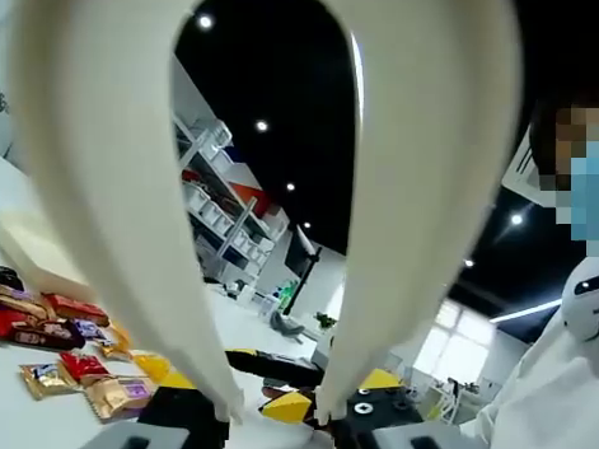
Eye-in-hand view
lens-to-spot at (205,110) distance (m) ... 3.28
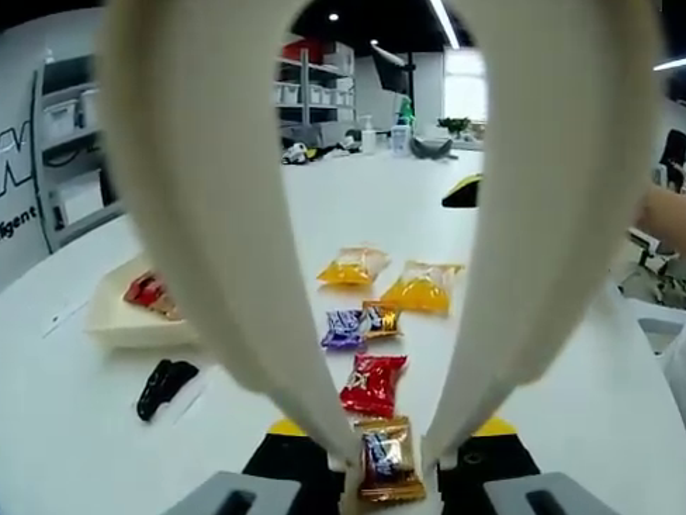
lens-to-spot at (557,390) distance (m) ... 0.12
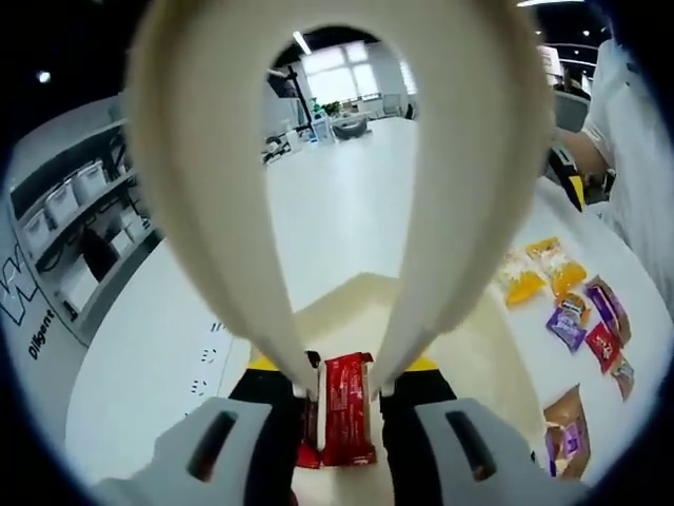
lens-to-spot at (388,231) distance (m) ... 0.29
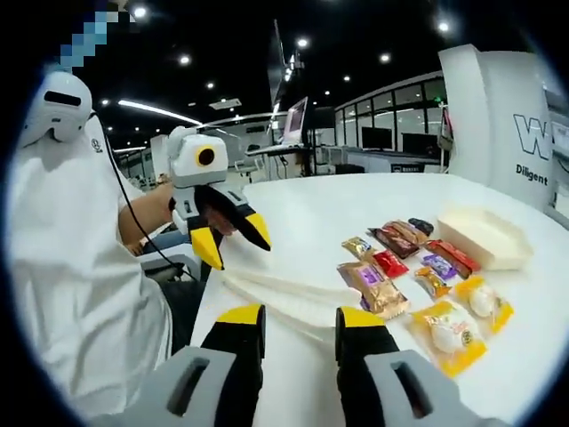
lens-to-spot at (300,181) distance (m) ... 0.66
